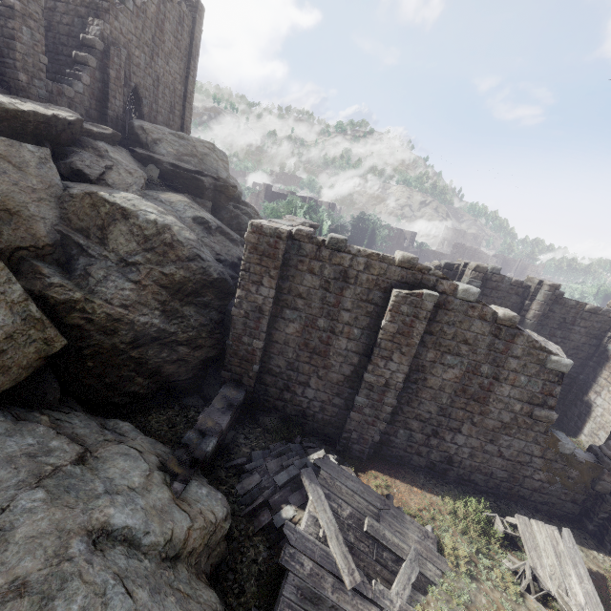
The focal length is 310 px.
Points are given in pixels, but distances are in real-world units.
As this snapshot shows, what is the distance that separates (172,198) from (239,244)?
394cm

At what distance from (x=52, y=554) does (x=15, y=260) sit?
734cm

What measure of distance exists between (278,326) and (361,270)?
11.7 feet

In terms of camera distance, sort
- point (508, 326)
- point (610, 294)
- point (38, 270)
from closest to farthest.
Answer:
point (38, 270)
point (508, 326)
point (610, 294)

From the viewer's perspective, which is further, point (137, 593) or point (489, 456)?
point (489, 456)

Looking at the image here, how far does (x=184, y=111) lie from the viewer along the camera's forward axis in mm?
25344

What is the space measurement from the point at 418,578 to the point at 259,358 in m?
7.55

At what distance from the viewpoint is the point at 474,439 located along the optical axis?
1107 cm

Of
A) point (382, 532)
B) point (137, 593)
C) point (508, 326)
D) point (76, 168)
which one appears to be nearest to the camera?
point (137, 593)

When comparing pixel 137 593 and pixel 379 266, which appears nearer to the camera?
pixel 137 593

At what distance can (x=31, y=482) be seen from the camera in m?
5.95

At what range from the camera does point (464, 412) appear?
10.8 metres

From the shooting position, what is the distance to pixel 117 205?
979 cm

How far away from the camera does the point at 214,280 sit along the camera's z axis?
11.3 metres

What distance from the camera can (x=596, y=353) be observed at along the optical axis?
18.2 metres

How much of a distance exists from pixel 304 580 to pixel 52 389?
27.0 feet

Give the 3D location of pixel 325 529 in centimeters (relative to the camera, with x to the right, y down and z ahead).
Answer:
(46, 530, 723)

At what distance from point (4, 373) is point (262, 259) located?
706 cm

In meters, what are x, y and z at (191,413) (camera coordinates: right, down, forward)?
(-4.28, 4.07, 11.47)

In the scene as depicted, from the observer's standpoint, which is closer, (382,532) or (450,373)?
(382,532)

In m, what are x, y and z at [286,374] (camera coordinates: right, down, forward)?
(-0.70, 2.62, 11.55)

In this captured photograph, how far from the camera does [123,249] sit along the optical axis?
997 centimetres

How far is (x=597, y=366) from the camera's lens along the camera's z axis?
59.8 feet
